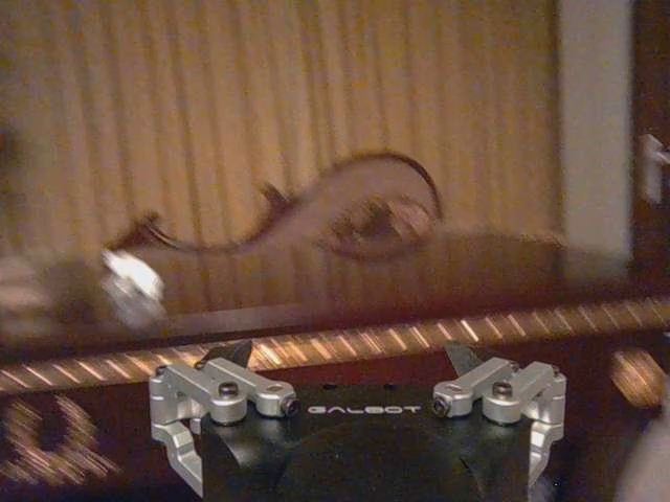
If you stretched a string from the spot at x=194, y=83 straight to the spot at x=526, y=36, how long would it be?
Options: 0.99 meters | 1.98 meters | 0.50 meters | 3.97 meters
1.98 meters
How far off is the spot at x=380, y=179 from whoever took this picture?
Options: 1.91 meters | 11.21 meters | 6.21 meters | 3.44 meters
1.91 meters
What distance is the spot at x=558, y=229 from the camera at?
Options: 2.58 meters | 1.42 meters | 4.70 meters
2.58 meters
